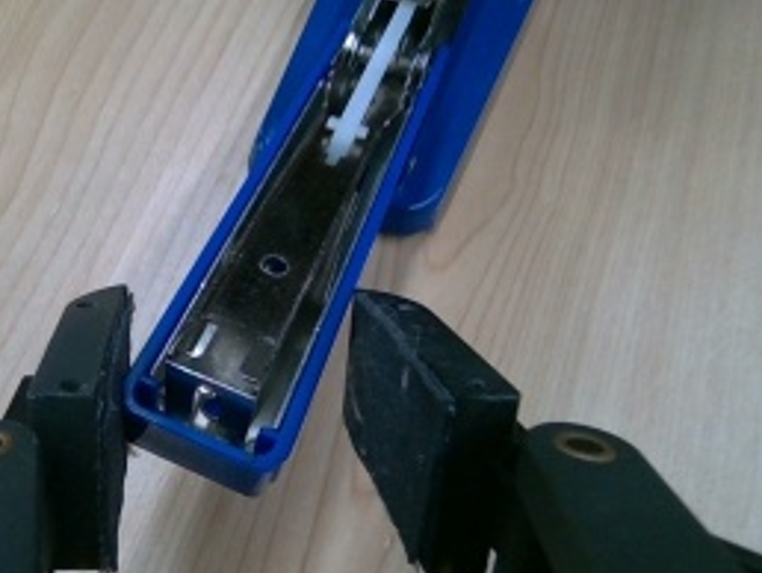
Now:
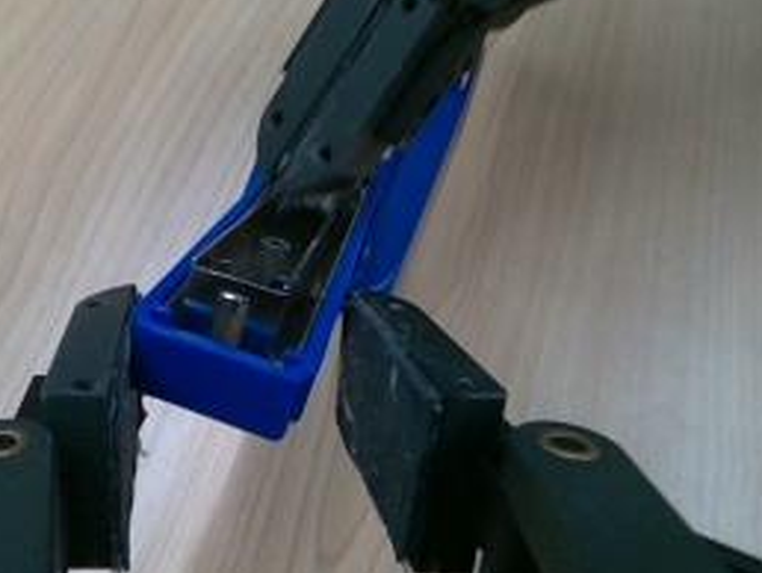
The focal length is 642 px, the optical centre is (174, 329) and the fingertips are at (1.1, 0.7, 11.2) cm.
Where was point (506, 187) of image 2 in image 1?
[570, 87]
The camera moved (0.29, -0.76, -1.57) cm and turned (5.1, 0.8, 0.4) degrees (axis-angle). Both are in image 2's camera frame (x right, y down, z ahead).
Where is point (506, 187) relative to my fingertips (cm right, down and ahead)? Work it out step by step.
In image 1: (570, 87)
Lens distortion: small
Without the rotation = (570, 87) rotated by (-5.1, -0.8, -0.4) degrees = (545, 149)
Disparity in x = 545 − 506 = 39 px
Pixels from centre = 545 − 174 = 371 px
Depth = (focal length × move right − pixels from centre × move ahead) / disparity = (642 × 0.29 − 371 × (-1.57)) / 39 = (186.18 − (-582.47)) / 39 = 768.65 / 39 = 19.7 cm
Right of the camera = (x − centre x) × depth / focal length = (506 − 174) × 19.7 / 642 = 10.2 cm
Down from the camera = (y − centre y) × depth / focal length = (187 − 329) × 19.7 / 642 = -4.4 cm
Offset = (right, down, depth) − fingertips = (10.2, -4.4, 19.7) − (1.1, 0.7, 11.2) = (9.1, -5.1, 8.5) cm
Would closing now pinch that exact spot? no
